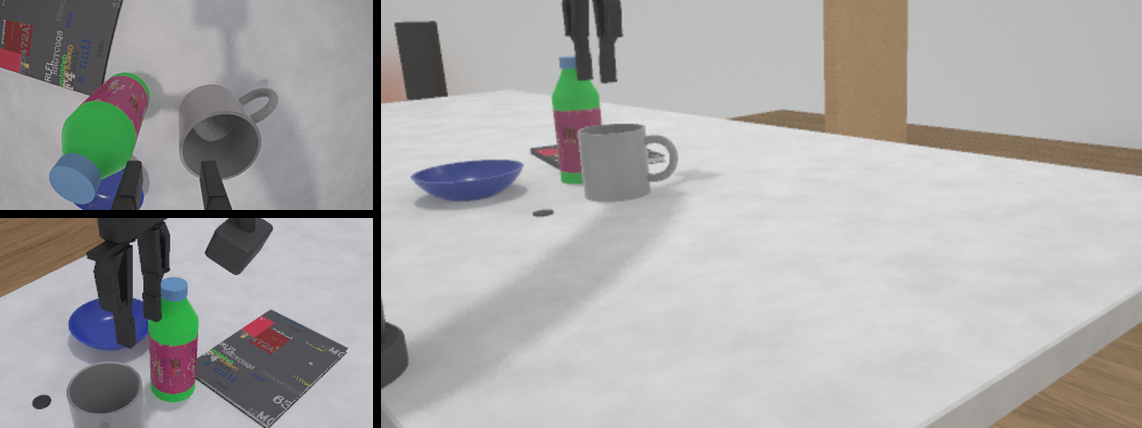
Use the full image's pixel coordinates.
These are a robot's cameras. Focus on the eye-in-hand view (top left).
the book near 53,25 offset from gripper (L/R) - Left 0.137 m
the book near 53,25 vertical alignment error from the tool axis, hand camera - Up 0.099 m
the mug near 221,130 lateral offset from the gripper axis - Right 0.062 m
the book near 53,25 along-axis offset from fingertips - 0.121 m
